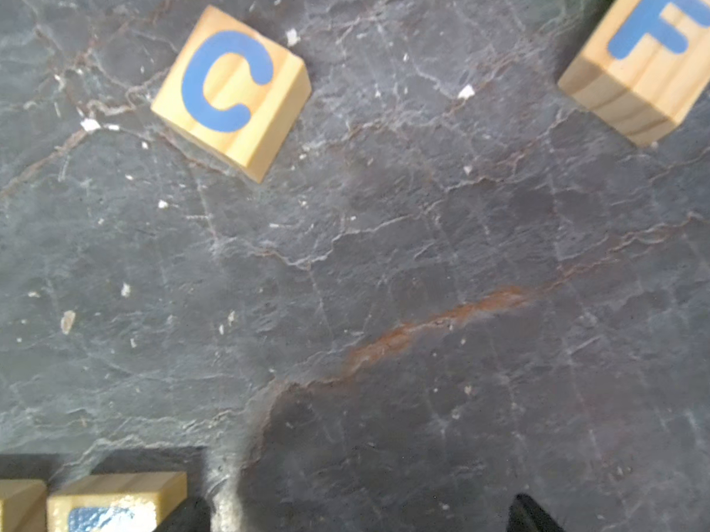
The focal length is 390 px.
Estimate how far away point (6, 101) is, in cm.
12.0
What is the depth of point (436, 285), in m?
0.11
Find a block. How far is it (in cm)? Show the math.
Position in the image: (234, 92)
Edges: (203, 147), (266, 38)
Apparent size = sqrt((266 - 203)^2 + (147 - 38)^2) = 126 px
Physical size ≈ 3.1 cm
Depth = focal length * physical size / apparent size = 390 * 3.1 / 126 = 9.6 cm
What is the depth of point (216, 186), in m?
0.12
